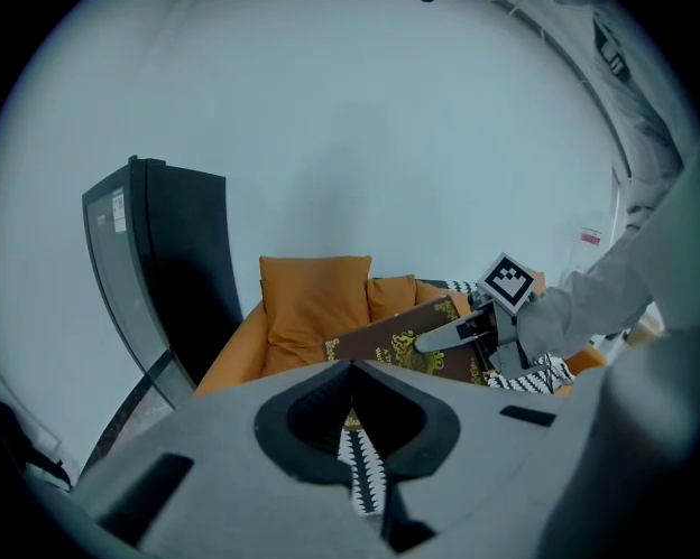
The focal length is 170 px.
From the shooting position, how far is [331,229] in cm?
55.4

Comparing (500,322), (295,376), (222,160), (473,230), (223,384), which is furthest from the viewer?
(473,230)

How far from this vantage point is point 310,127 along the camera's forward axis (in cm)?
41.4

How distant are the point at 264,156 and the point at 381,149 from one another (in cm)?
38.0

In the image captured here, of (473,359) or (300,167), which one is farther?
(300,167)

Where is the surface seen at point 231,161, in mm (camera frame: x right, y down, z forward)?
(-388, -386, 418)

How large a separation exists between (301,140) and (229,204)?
317 mm

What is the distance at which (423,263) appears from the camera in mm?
634

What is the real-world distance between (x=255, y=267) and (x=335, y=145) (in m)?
0.504

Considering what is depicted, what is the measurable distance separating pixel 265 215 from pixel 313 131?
0.315 meters

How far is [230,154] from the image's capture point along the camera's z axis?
406 mm

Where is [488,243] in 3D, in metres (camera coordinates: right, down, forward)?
(0.611, -0.156, 0.617)

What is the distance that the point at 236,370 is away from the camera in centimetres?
34.0

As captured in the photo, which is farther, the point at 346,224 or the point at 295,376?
the point at 346,224

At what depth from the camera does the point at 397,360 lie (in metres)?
0.245

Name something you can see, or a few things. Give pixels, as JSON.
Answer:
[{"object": "dark panel", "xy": [158, 272]}]

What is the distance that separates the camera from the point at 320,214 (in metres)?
0.531

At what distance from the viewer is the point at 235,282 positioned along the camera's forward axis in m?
0.594
